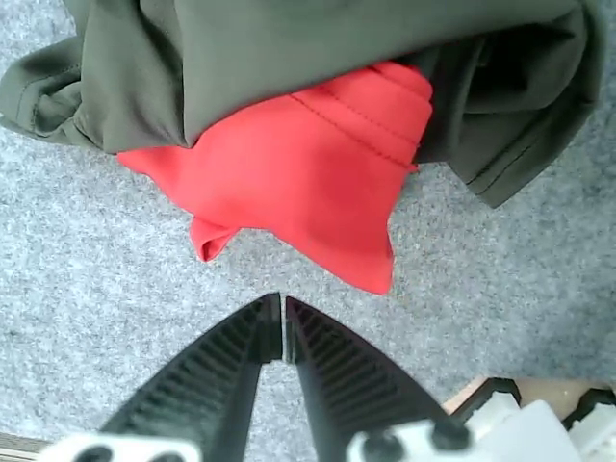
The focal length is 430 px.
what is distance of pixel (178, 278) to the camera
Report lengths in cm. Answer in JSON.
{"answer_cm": 24.0}
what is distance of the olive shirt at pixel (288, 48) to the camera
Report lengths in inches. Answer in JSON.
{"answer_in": 5.0}
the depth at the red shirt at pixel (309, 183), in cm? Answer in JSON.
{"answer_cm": 13.9}
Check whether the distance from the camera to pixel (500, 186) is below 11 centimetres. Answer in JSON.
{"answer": false}
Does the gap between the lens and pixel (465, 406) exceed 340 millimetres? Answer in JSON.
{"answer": false}
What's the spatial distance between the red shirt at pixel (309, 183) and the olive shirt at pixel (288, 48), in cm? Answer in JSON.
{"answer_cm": 4.0}
